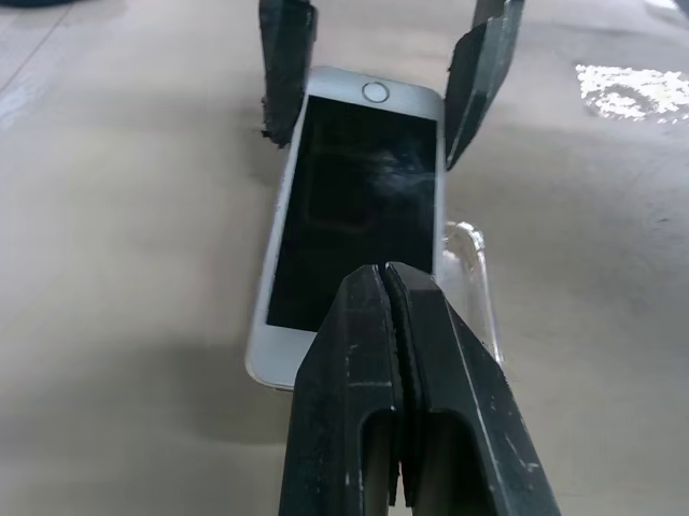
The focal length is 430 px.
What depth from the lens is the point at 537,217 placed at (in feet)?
0.54

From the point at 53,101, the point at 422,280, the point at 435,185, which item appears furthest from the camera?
the point at 53,101

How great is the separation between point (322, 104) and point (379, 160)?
0.03 m

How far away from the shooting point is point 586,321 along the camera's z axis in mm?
140

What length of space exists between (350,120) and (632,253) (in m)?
0.12

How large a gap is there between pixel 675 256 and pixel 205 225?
17.3 centimetres

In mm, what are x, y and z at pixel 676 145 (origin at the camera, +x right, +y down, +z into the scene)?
(151, -52, 191)

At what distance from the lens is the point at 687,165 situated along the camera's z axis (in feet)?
0.60

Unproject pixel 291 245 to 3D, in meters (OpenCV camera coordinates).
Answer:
(-0.015, -0.004, 0.124)

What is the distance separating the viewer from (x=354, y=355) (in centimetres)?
6.3

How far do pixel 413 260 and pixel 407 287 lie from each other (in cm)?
5.2

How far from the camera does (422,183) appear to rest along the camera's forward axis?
141 mm

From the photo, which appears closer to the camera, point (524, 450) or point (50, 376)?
point (524, 450)

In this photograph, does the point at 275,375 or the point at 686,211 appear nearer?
the point at 275,375

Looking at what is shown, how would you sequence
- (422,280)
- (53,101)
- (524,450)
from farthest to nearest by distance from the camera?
(53,101) > (422,280) > (524,450)

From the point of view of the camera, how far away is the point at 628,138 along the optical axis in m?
0.19

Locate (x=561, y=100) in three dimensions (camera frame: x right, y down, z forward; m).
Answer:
(0.106, -0.078, 0.205)

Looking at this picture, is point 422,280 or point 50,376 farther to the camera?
point 50,376

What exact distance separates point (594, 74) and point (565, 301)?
14.5cm

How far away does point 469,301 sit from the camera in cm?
14.3

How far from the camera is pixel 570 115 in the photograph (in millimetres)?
200

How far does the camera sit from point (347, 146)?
0.14 metres

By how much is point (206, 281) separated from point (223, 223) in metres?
0.02
